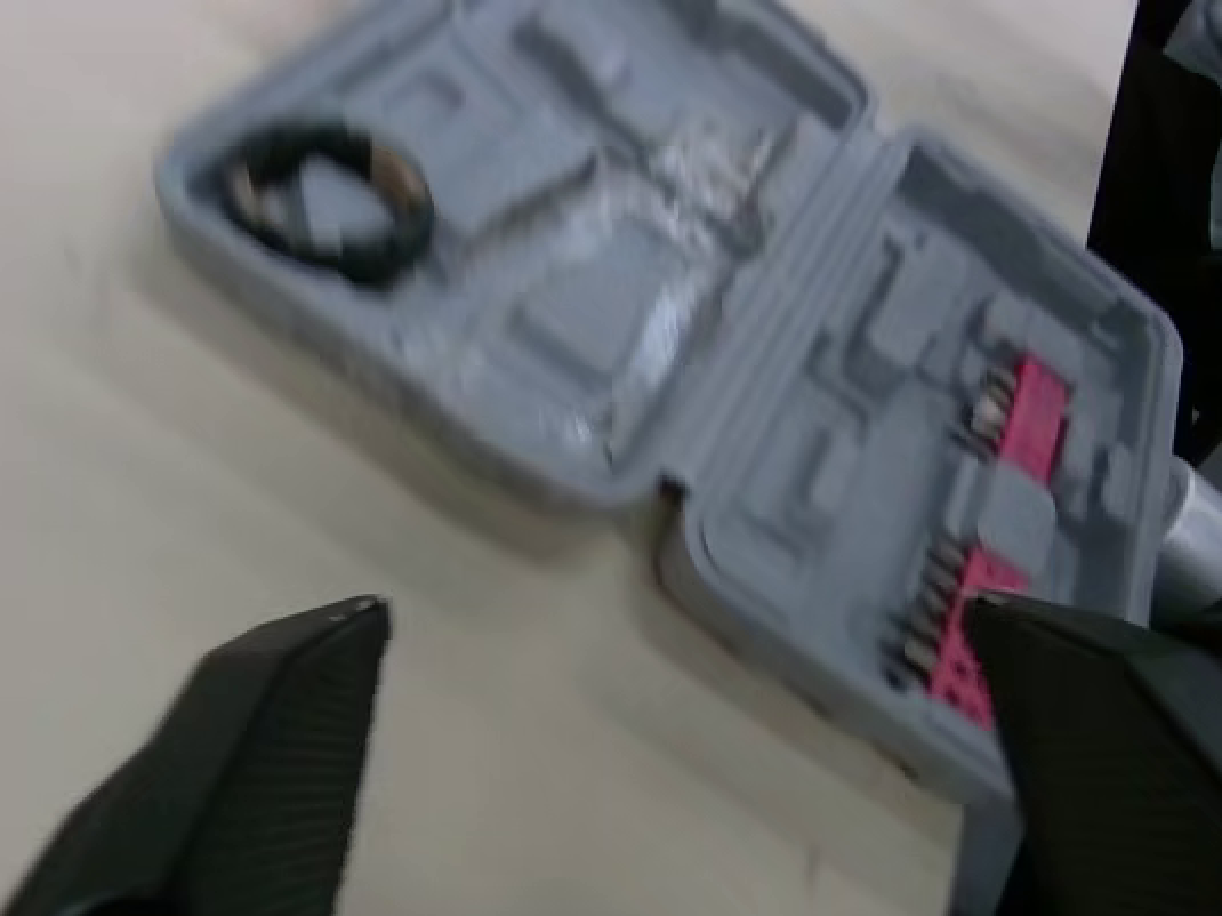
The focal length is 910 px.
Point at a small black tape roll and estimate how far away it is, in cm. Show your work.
Position in the image: (275, 154)
Edge pixels: (230, 159), (431, 234)
Apparent size = √((431 - 230)² + (234 - 159)²) = 215 px
Physical size ≈ 4.3 cm
Distance = focal length · physical size / apparent size = 910 · 4.3 / 215 = 18.2 cm
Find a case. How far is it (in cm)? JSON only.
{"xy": [745, 302], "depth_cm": 22.7}
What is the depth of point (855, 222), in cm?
25.3
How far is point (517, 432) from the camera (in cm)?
19.3
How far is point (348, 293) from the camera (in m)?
0.186
